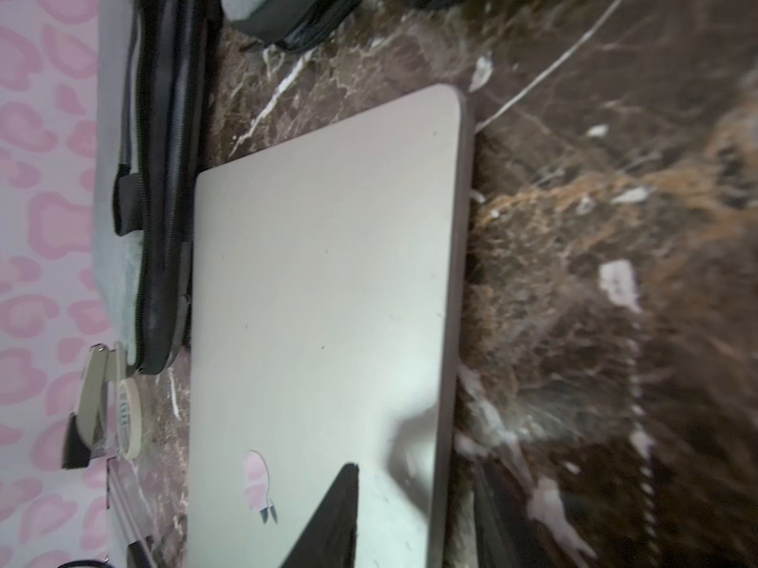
planar end effector move to the pale silver laptop ... Left: 3 cm, then up: 6 cm
tool tip to the pale silver laptop along axis ... 6 cm
